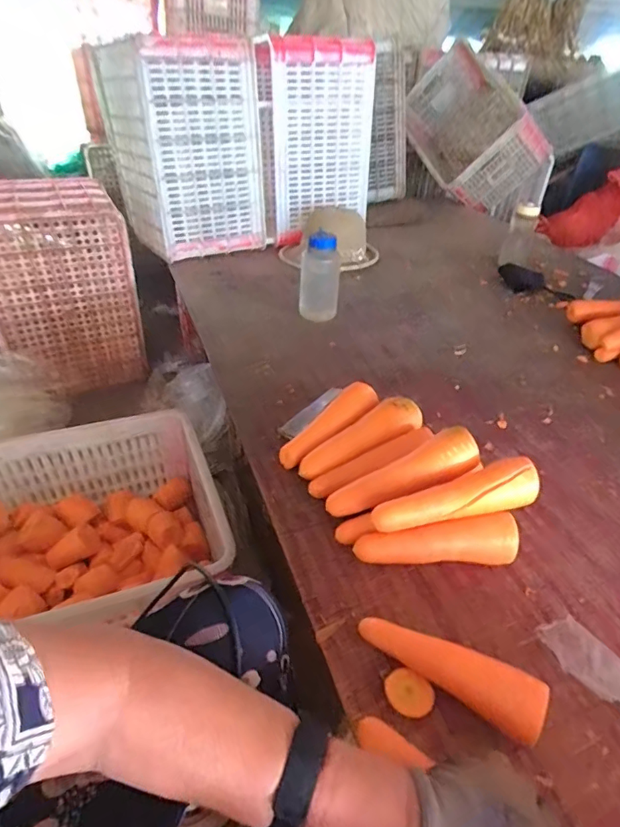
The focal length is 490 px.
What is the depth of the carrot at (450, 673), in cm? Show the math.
Edge pixels: (364, 618), (545, 722)
Physical span ≈ 19.5 cm
Span in the image = √((545 - 364)² + (722 - 618)²) = 209 px
Distance from the camera = focal length × physical span / span in the image = 490 × 19.5 / 209 = 45.7 cm
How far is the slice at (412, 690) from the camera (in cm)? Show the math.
Edge pixels: (384, 693), (435, 693)
Physical span ≈ 4.7 cm
Span in the image = 435 - 384 = 51 px
Distance from the camera = focal length × physical span / span in the image = 490 × 4.7 / 51 = 45.2 cm
